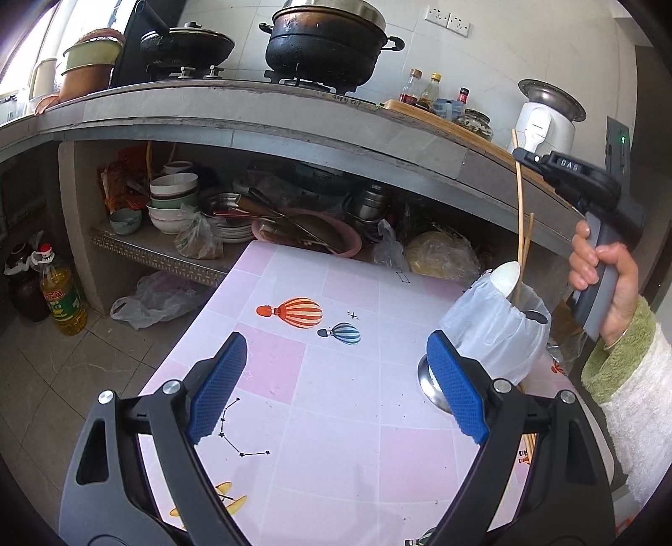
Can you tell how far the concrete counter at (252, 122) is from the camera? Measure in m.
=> 0.327 m
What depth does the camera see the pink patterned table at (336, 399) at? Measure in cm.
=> 26.7 cm
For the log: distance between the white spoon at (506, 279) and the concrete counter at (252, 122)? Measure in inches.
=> 15.5 in
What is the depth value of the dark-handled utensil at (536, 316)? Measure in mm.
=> 219 mm
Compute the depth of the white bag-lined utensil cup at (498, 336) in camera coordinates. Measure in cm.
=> 20.8 cm
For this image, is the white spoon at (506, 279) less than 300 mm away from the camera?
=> Yes
